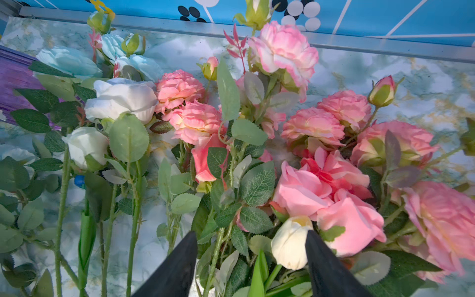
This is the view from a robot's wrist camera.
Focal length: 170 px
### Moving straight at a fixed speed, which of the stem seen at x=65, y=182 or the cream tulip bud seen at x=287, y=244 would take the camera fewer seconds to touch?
the cream tulip bud

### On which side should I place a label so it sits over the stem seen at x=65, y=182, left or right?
left

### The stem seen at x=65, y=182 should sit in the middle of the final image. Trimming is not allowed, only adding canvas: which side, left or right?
left

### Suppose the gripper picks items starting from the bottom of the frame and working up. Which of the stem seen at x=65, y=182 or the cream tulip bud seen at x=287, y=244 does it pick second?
the stem

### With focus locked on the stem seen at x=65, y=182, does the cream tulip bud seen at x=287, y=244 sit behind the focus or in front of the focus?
in front of the focus

